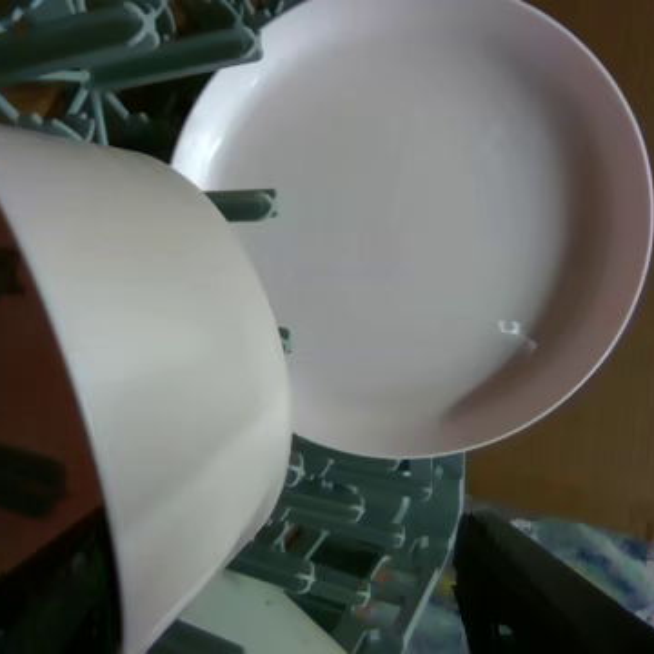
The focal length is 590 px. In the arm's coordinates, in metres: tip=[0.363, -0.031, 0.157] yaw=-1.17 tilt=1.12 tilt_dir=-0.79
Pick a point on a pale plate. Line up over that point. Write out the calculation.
Pale plate: at (429, 120)
Going straight down, the gripper lands at: (209, 520)
Offset right in the image ≈ 0.147 m
Offset up in the image ≈ 0.101 m
Image right, in the arm's axes = (cos(yaw), sin(yaw)) = (cos(-1.17), sin(-1.17)) = (0.390, -0.921)
Image up, in the arm's axes = (-sin(yaw), cos(yaw)) = (0.921, 0.390)
Move = offset right × image right + offset up × image up = 0.147 × (0.390, -0.921) + 0.101 × (0.921, 0.390) = (0.150, -0.096) m
Goal = tip + move = (0.363, -0.031) + (0.150, -0.096) = (0.513, -0.127) m
Length of the move = √(0.150² + (-0.096)²) = 0.178 m
Lined up before the move (within 0.02 m)? 0.178 ≥ 0.02, so no
